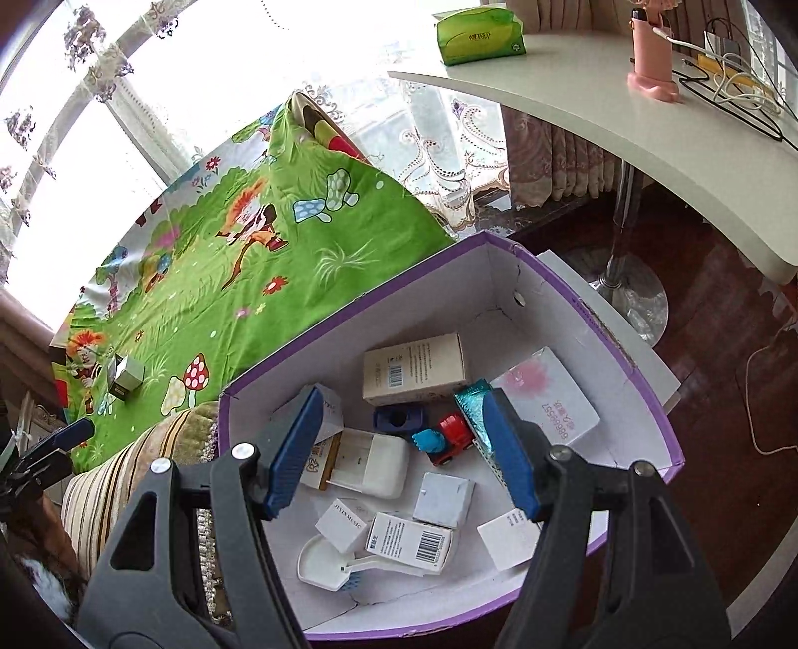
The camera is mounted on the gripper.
Side to side, the width of the beige carton near (413, 367) is about 55 mm.
The distance from the camera to the barcode near (430, 546) is 191 mm.
In the real scene, the teal packet near (472, 399) and the car near (451, 438) are separated by 40 mm, point to point.
The pink-printed carton near (554, 394) sits 233 mm from the camera.
